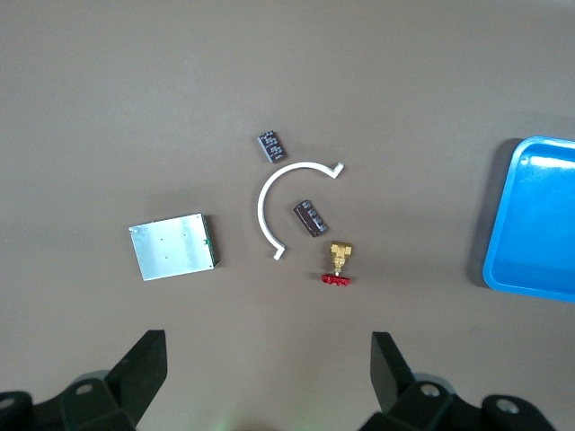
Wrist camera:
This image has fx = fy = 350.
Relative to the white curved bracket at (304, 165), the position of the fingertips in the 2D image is lower.
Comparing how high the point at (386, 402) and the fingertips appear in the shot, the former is lower.
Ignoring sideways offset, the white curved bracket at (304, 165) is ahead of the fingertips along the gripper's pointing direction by 42.9 centimetres.
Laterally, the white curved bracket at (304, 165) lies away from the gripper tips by 3.2 centimetres right.
